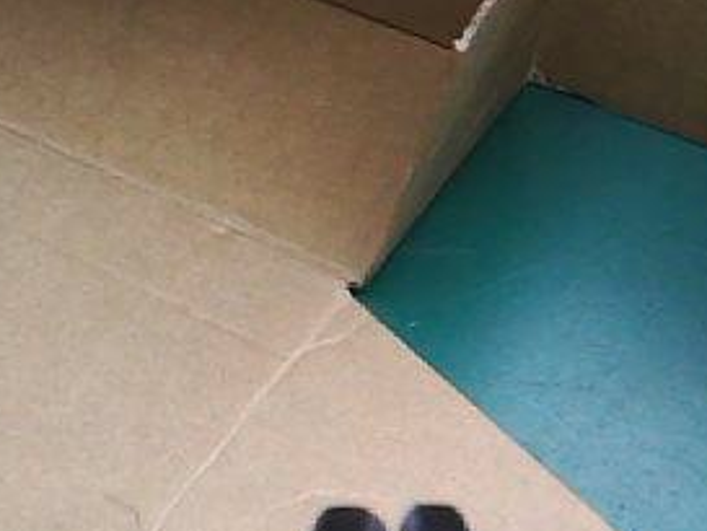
The photo places point [503, 407] at a depth of 317 millimetres.
The distance from the camera to point [622, 226] is 355 millimetres.
Point [94, 304] appears at a camera distance of 342 millimetres.
